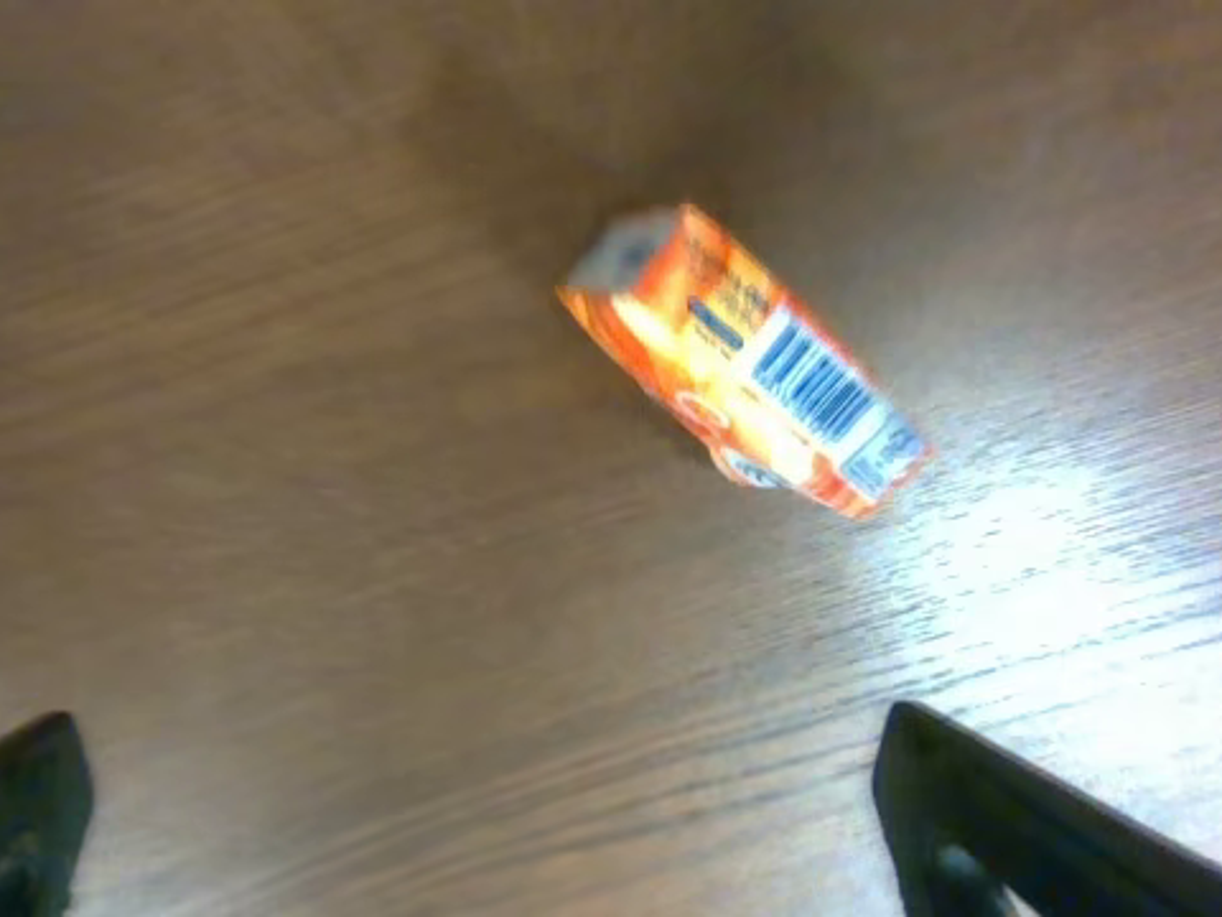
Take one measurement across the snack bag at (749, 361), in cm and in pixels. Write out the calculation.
Actual size ~ 3.4 cm
Opposite edges: (687, 423), (805, 308)
Size in pixels = sqrt((805 - 687)**2 + (423 - 308)**2) = 165 px
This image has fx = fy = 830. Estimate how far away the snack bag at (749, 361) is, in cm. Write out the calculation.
Distance = focal length * actual size / size in pixels = 830 * 3.4 / 165 = 17.1 cm
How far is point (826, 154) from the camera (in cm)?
20.6
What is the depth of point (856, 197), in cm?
20.9
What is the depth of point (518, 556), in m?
0.222
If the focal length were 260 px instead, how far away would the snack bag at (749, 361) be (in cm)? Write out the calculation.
Distance = focal length * actual size / size in pixels = 260 * 3.4 / 165 = 5.4 cm
